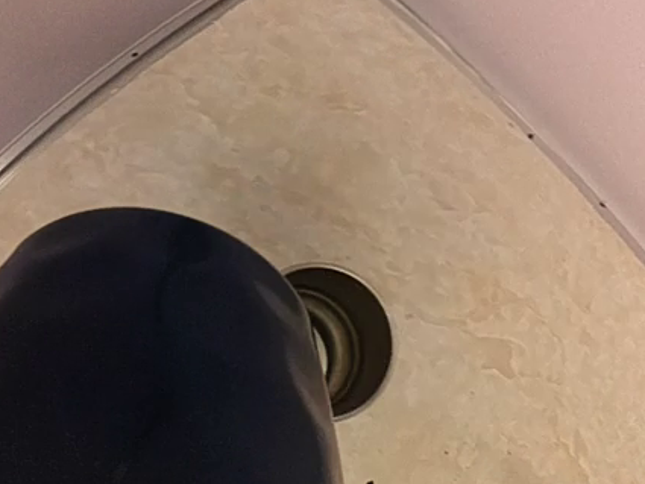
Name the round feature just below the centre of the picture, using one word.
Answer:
Hole
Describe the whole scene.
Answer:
A beige, marbled surface has a round hole in it, with a metallic ring visible inside. A large, dark blue rounded object fills the lower left and partly covers the hole. Pale pinkish areas edged with trim strips are in the top corners.
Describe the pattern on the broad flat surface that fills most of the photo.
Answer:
It has a mottled, marble-like pattern in beige and tan.
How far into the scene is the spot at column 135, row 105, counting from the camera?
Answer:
34.9 cm
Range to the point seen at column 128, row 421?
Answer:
6.2 cm
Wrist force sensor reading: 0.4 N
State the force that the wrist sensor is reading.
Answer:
The wrist force sensor reads 0.4 N.
